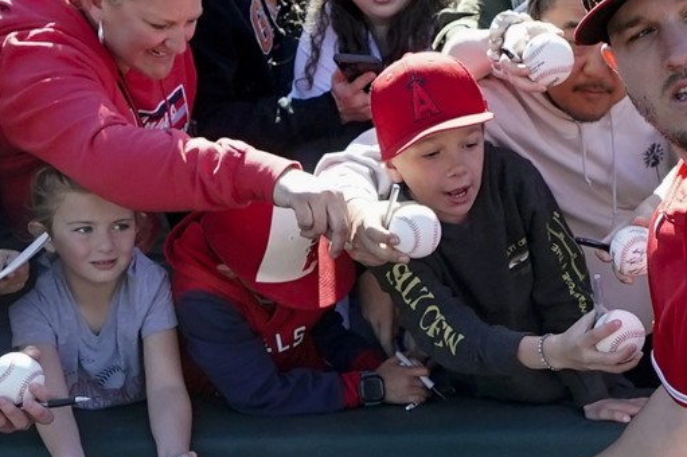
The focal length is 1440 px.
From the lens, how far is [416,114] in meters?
3.19

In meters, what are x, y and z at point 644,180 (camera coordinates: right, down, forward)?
(0.76, -0.12, 3.65)

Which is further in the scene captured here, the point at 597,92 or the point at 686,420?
the point at 597,92

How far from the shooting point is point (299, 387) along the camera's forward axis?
3.48 m

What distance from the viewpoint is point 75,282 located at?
348 cm

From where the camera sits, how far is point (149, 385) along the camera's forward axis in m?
3.42

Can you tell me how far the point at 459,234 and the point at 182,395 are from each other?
75cm

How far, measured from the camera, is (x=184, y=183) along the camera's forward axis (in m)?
3.13

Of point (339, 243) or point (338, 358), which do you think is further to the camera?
point (338, 358)

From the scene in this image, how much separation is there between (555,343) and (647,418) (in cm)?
36

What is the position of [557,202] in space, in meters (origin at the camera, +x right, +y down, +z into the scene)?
(0.53, -0.07, 3.58)

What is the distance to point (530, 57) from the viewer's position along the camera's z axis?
326 centimetres

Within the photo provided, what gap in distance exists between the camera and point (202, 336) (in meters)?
3.45

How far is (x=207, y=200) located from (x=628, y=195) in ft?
3.74

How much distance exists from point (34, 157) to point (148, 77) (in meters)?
0.34

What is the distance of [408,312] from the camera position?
3338 mm

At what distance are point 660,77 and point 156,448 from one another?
5.28 feet

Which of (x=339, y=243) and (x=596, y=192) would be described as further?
(x=596, y=192)

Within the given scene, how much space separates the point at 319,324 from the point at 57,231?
722 mm

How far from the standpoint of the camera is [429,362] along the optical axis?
3.57m

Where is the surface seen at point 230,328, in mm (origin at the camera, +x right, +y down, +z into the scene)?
(-269, 238, 3453)
